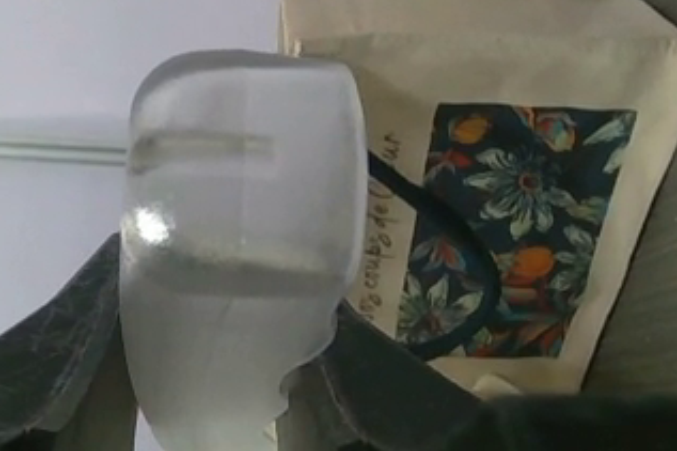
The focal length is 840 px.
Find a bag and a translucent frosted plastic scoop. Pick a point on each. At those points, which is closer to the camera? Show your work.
Bag: at (526, 97), depth ≈ 55.7 cm
Translucent frosted plastic scoop: at (246, 189), depth ≈ 8.5 cm
Compare the depths: 8.5 < 55.7
Closer to the camera: translucent frosted plastic scoop
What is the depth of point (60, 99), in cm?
105.0
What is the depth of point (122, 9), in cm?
81.5
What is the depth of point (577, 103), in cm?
55.8
